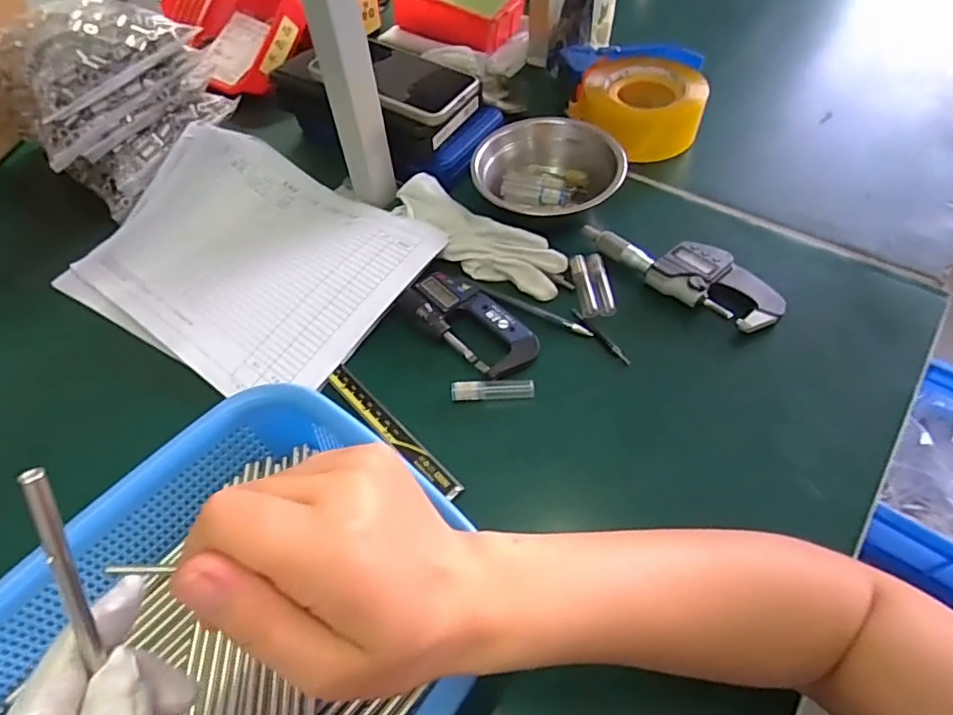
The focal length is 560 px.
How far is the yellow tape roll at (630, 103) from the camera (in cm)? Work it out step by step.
Edges: (568, 108), (705, 108)
True span ≈ 13.5 cm
Span in the image = 705 - 568 = 137 px
Distance from the camera = focal length × true span / span in the image = 560 × 13.5 / 137 = 55.2 cm
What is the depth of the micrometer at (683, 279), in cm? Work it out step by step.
Edges: (586, 225), (780, 318)
True span ≈ 17.1 cm
Span in the image = √((780 - 586)² + (318 - 225)²) = 215 px
Distance from the camera = focal length × true span / span in the image = 560 × 17.1 / 215 = 44.5 cm
